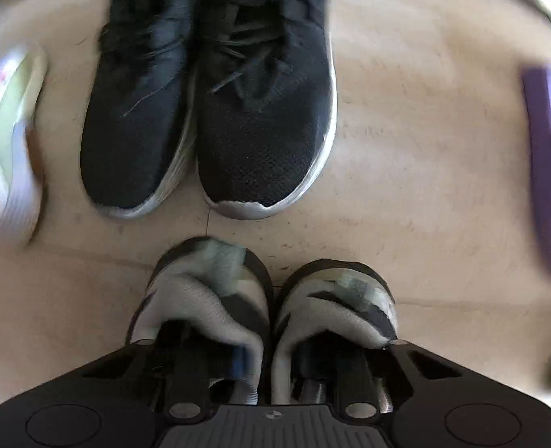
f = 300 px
From the camera's point of view, is the spot at x=150, y=14 or the spot at x=339, y=168 farther away?
A) the spot at x=150, y=14
B) the spot at x=339, y=168
B
What's the length of the vector from the spot at x=339, y=168 to the spot at x=357, y=45?
A) 28mm
B) 46mm
C) 127mm
D) 77mm
C
Which is nearer to us in this shot, the spot at x=37, y=348 or the spot at x=76, y=401?
A) the spot at x=76, y=401
B) the spot at x=37, y=348
A
What's the range from the camera to the spot at x=518, y=357?
A) 194mm
B) 97mm
A
